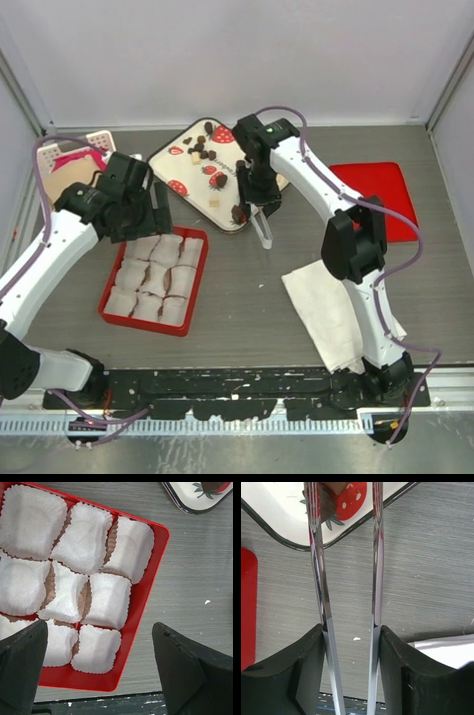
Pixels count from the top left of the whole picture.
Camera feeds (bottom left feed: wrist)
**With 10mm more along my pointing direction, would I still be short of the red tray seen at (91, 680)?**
Yes

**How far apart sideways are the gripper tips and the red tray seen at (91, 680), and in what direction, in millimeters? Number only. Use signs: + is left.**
15

